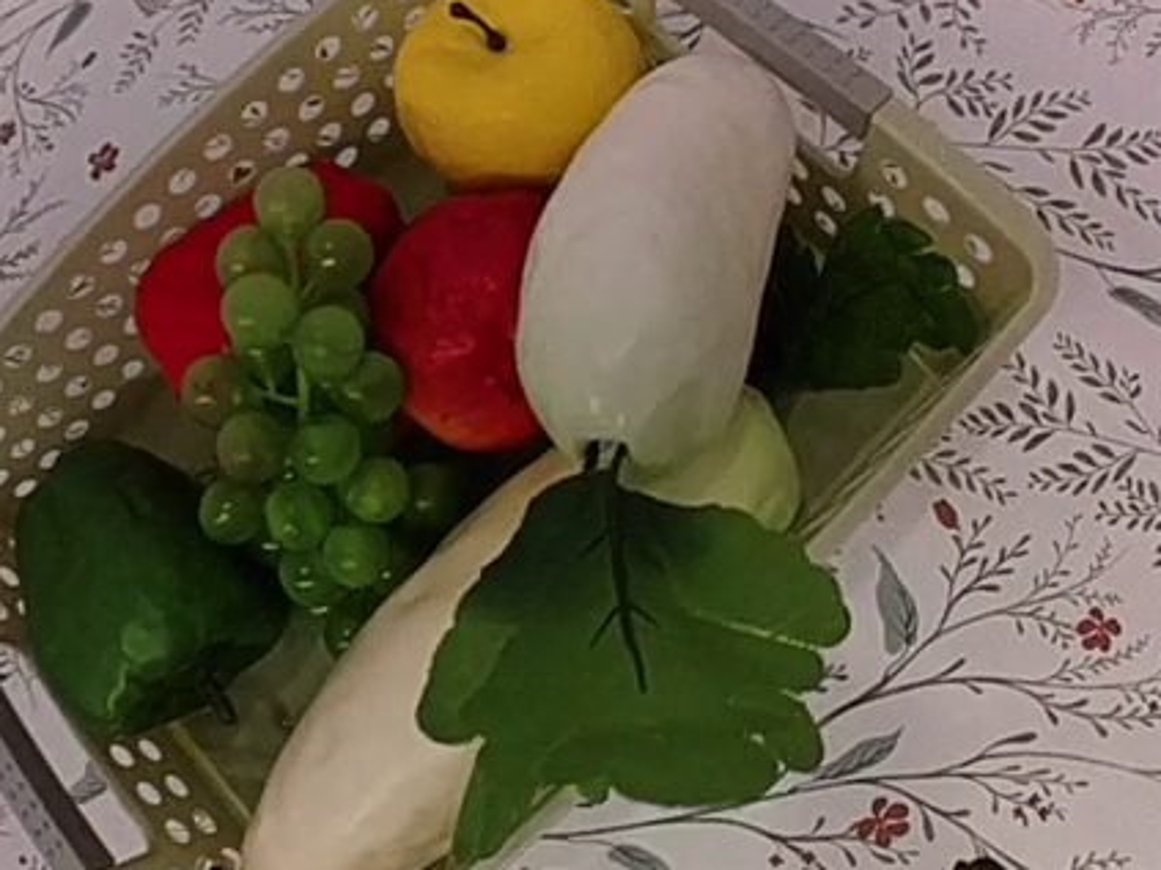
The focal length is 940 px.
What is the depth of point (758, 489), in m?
0.228
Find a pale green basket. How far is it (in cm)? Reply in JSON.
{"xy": [59, 371], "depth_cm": 27.1}
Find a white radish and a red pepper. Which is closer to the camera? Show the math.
White radish: pixel (657, 231), depth ≈ 19.3 cm
Red pepper: pixel (179, 327), depth ≈ 24.8 cm
Depths: 19.3 < 24.8
Answer: white radish
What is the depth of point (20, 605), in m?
0.263
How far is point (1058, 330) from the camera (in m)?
0.282
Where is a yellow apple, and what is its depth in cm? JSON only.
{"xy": [517, 61], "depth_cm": 25.0}
